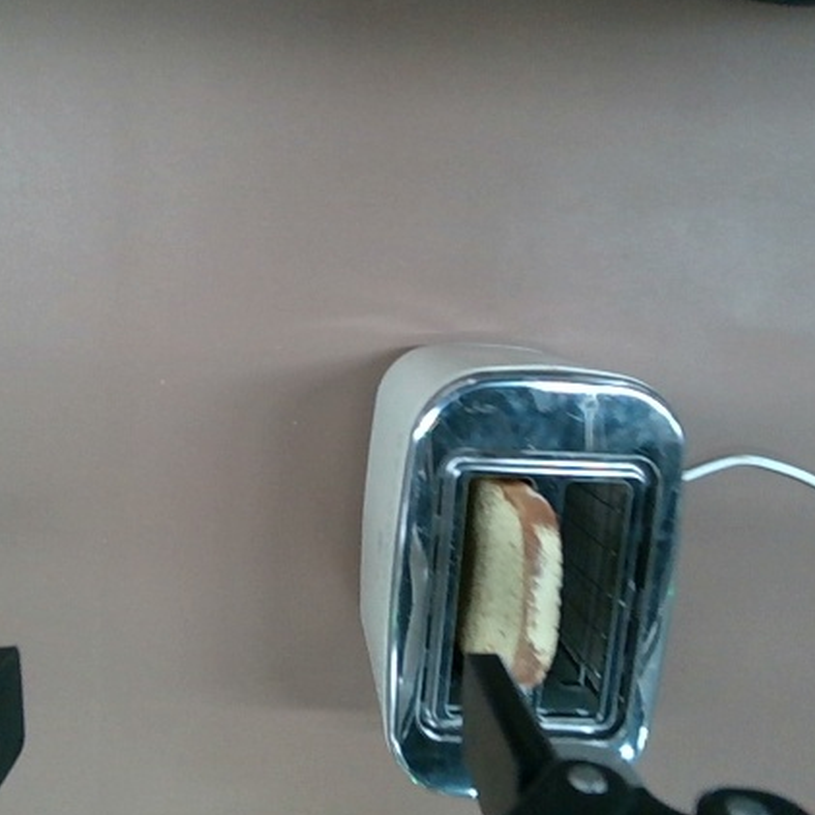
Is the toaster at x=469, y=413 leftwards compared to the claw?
no
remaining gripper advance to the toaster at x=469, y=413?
9.0 inches forward.
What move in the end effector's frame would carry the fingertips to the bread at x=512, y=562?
Move 4.7 inches right, 1.9 inches down and 8.1 inches forward.
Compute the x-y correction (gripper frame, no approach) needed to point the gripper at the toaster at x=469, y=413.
Go 4.0 inches right and 1.0 inches up.
